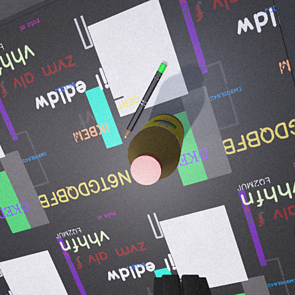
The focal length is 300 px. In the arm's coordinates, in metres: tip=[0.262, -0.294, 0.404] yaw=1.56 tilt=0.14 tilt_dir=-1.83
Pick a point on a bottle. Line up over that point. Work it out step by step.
Bottle: pixel (156, 149)
Going straight down, the gripper lands at: (191, 123)
Error right in the picture ≈ -0.035 m
Error up in the picture ≈ -0.001 m
Picture right, in the arm's axes = (cos(yaw), sin(yaw)) = (cos(1.56), sin(1.56)) = (0.011, 1.000)
Picture up, in the arm's axes = (-sin(yaw), cos(yaw)) = (-1.000, 0.011)
Move = error right · picture right + error up · picture up = -0.035 · (0.011, 1.000) + (-0.001) · (-1.000, 0.011) = (0.001, -0.035) m
Goal = tip + move = (0.262, -0.294) + (0.001, -0.035) = (0.263, -0.329) m
Distance to move = √(0.001² + (-0.035)²) = 0.035 m
Lined up to begin with (within 0.02 m)? 0.035 ≥ 0.02, so no
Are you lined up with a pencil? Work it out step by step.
Pencil: pixel (146, 98)
Going straight down, the gripper lands at: (191, 123)
Error right in the picture ≈ -0.070 m
Error up in the picture ≈ 0.038 m
Picture right, in the arm's axes = (cos(yaw), sin(yaw)) = (cos(1.56), sin(1.56)) = (0.011, 1.000)
Picture up, in the arm's axes = (-sin(yaw), cos(yaw)) = (-1.000, 0.011)
Move = error right · picture right + error up · picture up = -0.070 · (0.011, 1.000) + 0.038 · (-1.000, 0.011) = (-0.039, -0.070) m
Goal = tip + move = (0.262, -0.294) + (-0.039, -0.070) = (0.223, -0.364) m
Distance to move = √((-0.039)² + (-0.070)²) = 0.080 m
Lined up (within 0.02 m)? 0.080 ≥ 0.02, so no
